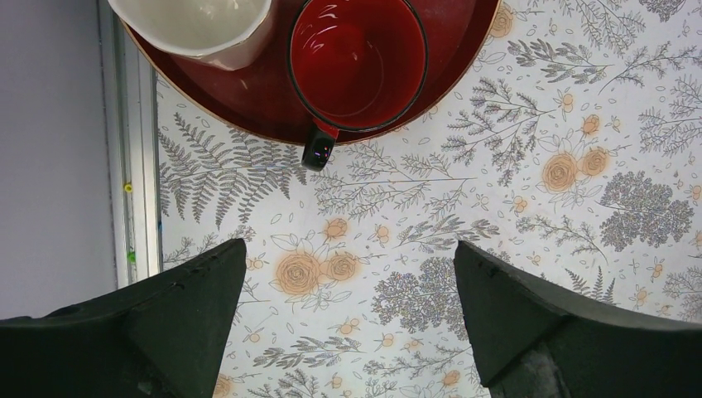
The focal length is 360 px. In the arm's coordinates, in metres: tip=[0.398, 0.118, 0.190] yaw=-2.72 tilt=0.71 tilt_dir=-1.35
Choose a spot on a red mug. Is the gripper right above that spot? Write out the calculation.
Red mug: pixel (356, 58)
Spot straight below the gripper: (315, 188)
Offset right in the picture ≈ 0.034 m
Offset up in the picture ≈ 0.110 m
Picture right, in the arm's axes = (cos(yaw), sin(yaw)) = (cos(-2.72), sin(-2.72)) = (-0.912, -0.409)
Picture up, in the arm's axes = (-sin(yaw), cos(yaw)) = (0.409, -0.912)
Move = offset right × picture right + offset up × picture up = 0.034 × (-0.912, -0.409) + 0.110 × (0.409, -0.912) = (0.014, -0.114) m
New position = tip + move = (0.398, 0.118) + (0.014, -0.114) = (0.412, 0.004) m
Length of the move = √(0.014² + (-0.114)²) = 0.115 m
Lined up (within 0.02 m)? 0.115 ≥ 0.02, so no
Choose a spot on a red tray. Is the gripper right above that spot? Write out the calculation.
Red tray: pixel (269, 104)
Spot straight below the gripper: (315, 188)
Offset right in the picture ≈ -0.038 m
Offset up in the picture ≈ 0.072 m
Picture right, in the arm's axes = (cos(yaw), sin(yaw)) = (cos(-2.72), sin(-2.72)) = (-0.912, -0.409)
Picture up, in the arm's axes = (-sin(yaw), cos(yaw)) = (0.409, -0.912)
Move = offset right × picture right + offset up × picture up = -0.038 × (-0.912, -0.409) + 0.072 × (0.409, -0.912) = (0.064, -0.050) m
New position = tip + move = (0.398, 0.118) + (0.064, -0.050) = (0.462, 0.068) m
Length of the move = √(0.064² + (-0.050)²) = 0.081 m
Lined up (within 0.02 m)? 0.081 ≥ 0.02, so no
